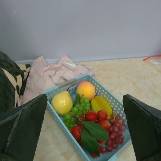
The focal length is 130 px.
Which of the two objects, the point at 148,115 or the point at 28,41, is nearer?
the point at 148,115

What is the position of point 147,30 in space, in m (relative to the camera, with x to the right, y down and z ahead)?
(0.401, -0.298, 0.772)

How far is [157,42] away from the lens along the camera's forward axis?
0.855 metres

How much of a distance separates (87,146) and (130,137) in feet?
0.586

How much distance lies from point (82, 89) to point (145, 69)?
473mm

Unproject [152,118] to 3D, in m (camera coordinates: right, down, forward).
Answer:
(0.047, 0.024, 0.083)

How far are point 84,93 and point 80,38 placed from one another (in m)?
0.342

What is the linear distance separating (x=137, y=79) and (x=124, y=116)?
0.996 ft

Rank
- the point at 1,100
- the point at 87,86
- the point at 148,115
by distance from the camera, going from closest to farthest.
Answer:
the point at 148,115 → the point at 1,100 → the point at 87,86

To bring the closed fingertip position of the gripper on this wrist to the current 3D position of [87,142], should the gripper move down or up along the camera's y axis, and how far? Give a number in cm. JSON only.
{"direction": "down", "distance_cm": 14.6}

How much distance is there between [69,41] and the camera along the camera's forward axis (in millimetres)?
695

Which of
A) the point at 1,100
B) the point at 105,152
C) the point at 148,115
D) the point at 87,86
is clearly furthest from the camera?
the point at 87,86

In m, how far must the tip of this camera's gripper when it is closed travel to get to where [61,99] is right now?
0.310

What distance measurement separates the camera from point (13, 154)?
0.084 m

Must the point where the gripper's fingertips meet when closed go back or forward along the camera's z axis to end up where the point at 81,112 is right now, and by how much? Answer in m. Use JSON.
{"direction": "forward", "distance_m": 0.293}

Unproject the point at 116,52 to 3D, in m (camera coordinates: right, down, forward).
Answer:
(0.228, -0.176, 0.828)

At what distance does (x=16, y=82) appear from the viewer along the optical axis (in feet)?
1.481

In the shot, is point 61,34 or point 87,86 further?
point 61,34

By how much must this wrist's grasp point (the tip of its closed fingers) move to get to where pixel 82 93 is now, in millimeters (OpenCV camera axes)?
(3, 30, 344)

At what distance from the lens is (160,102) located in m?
0.578

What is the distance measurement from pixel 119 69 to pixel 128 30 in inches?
8.96

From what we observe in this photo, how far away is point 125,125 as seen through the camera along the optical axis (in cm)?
45.7

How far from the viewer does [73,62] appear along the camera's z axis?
29.97 inches

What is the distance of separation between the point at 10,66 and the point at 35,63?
0.190m

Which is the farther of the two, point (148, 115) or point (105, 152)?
point (105, 152)

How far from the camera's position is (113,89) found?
60.9cm

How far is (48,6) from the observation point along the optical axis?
55.8 cm
